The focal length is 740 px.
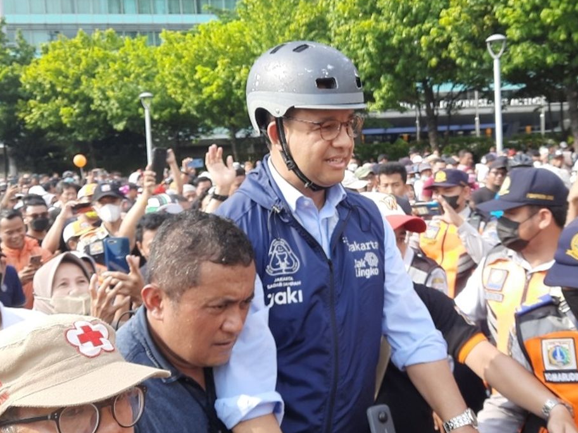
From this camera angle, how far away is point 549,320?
9.24 feet

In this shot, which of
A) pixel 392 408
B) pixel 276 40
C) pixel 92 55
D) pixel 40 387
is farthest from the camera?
pixel 92 55

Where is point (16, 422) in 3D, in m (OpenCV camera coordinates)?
(-0.58, 0.44, 1.59)

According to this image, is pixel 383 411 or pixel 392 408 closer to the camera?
pixel 383 411

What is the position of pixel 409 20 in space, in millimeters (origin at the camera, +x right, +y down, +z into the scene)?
(4432, -7231, 27264)

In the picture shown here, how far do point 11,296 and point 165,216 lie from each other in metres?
1.09

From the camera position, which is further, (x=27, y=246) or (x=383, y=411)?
(x=27, y=246)

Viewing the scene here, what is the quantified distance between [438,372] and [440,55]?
27.0 metres

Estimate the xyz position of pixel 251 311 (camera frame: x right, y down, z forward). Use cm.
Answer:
(-11, 27, 214)

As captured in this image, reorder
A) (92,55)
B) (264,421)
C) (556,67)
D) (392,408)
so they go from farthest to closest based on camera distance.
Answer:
(92,55) > (556,67) > (392,408) > (264,421)

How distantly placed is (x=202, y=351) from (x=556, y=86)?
32633 millimetres

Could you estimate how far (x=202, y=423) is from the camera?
81.9 inches

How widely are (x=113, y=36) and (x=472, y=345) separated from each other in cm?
4309

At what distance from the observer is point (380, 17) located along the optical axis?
2775 cm

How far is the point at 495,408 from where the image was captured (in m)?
3.03

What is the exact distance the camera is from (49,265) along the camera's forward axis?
425cm

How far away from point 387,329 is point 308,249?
17.0 inches

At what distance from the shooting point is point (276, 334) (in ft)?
7.32

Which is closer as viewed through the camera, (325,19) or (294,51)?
(294,51)

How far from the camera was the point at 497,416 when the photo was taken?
302 centimetres

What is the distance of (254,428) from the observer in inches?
80.6

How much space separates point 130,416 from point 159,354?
1.17 ft

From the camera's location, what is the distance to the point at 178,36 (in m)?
39.5
